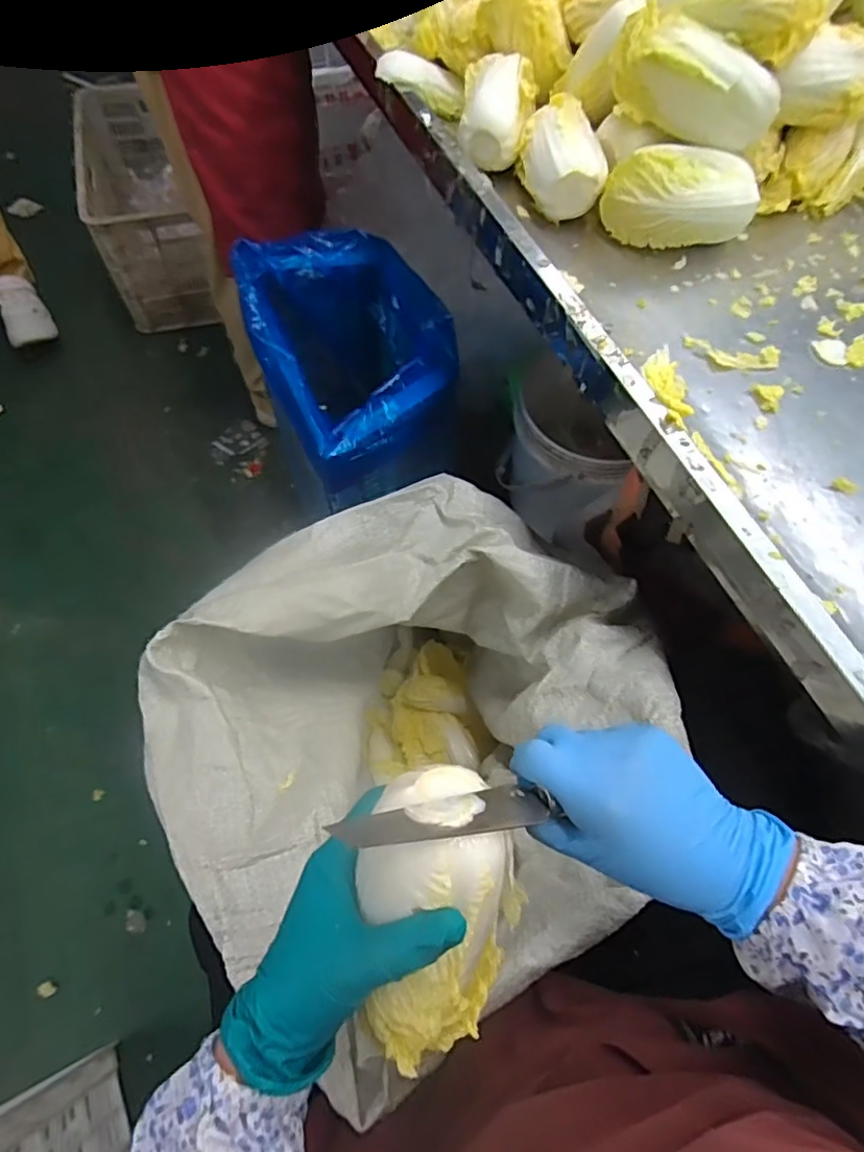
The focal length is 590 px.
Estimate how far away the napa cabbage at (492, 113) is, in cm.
62.4
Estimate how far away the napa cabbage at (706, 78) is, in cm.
54.4
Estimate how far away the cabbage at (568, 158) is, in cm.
58.9
